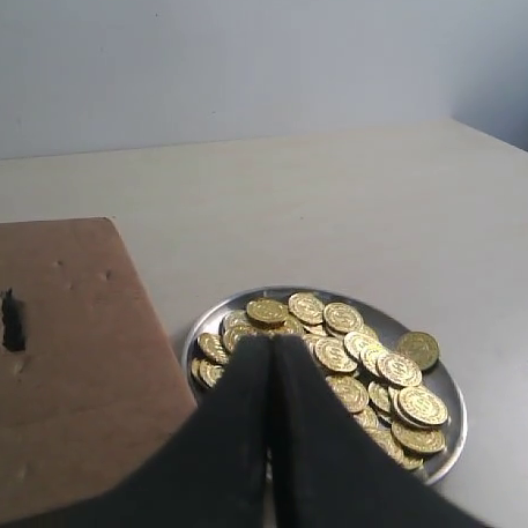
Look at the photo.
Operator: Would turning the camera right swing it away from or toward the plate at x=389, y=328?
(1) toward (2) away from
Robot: 1
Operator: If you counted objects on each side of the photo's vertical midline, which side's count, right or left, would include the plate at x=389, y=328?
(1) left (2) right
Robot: 2
